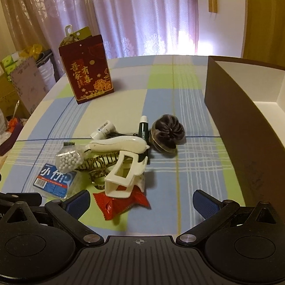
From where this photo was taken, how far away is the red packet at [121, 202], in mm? Estimated at 205 mm.
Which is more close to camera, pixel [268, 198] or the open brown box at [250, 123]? The closer one is pixel [268, 198].
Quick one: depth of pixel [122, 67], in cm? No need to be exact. Looks like 55 cm.
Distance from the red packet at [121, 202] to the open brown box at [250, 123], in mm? Best guess: 200 mm.
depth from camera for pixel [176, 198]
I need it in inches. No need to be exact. Depth: 9 in.
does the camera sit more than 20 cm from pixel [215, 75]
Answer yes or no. Yes.
